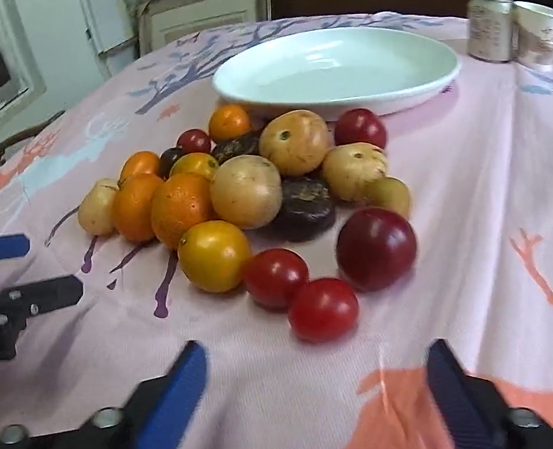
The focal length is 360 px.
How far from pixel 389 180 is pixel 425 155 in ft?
0.251

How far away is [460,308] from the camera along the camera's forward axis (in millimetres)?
155

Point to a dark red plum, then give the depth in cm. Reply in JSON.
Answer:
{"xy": [375, 250], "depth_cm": 15.9}

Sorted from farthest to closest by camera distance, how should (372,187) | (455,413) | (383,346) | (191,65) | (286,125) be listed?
1. (191,65)
2. (286,125)
3. (372,187)
4. (383,346)
5. (455,413)

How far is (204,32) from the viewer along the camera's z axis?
717 mm

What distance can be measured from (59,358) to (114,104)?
0.408 meters

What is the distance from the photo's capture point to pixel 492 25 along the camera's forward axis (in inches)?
14.06

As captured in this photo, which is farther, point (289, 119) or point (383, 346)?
point (289, 119)

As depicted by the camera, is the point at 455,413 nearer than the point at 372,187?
Yes

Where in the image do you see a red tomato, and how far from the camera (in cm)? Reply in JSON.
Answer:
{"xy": [323, 309], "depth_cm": 15.0}

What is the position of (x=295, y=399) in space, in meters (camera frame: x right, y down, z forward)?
(0.007, 0.074, 0.142)

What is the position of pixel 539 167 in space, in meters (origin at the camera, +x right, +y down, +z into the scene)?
(0.190, -0.046, 0.213)

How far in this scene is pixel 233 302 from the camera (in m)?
0.191

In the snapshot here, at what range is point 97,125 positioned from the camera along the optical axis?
1.422ft

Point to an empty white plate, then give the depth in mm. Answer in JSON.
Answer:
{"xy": [334, 68], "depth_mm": 400}

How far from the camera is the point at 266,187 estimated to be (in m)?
0.192

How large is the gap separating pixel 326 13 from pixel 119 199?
1.200 meters

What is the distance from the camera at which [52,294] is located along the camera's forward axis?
0.159 metres

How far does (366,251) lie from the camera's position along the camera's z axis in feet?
0.524

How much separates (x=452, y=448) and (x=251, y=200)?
0.151 metres
